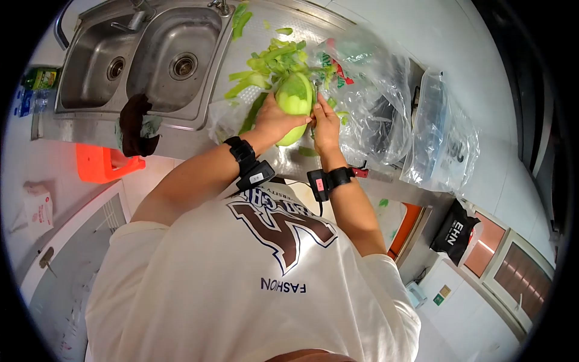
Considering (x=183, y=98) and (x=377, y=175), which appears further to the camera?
(x=377, y=175)

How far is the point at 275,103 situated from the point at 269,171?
0.515ft

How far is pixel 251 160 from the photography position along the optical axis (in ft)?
1.058

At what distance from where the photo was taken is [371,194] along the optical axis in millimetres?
1193

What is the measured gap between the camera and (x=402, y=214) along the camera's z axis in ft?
2.970

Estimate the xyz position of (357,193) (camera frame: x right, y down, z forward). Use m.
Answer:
(0.153, 0.013, 0.365)

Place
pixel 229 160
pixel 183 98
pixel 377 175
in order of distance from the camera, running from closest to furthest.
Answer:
pixel 229 160, pixel 183 98, pixel 377 175

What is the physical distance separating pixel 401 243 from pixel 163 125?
4.280 feet

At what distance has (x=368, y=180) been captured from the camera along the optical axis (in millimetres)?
1206

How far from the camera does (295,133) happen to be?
1.330ft

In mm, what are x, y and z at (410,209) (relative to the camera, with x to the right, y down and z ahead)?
(739, 125, 899)

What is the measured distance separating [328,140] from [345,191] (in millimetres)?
117

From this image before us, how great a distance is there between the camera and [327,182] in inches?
15.36

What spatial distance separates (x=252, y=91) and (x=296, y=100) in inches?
5.70

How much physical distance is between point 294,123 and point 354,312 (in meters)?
0.342

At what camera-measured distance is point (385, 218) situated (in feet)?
3.435

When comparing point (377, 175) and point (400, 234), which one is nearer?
point (400, 234)

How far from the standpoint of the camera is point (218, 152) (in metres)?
0.287

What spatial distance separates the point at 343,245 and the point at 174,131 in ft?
1.556

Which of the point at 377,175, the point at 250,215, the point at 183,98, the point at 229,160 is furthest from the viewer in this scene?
the point at 377,175

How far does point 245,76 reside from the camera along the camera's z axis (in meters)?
0.407

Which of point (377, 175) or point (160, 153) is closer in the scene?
point (160, 153)

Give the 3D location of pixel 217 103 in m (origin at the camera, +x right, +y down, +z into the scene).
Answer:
(-0.163, -0.205, 0.394)
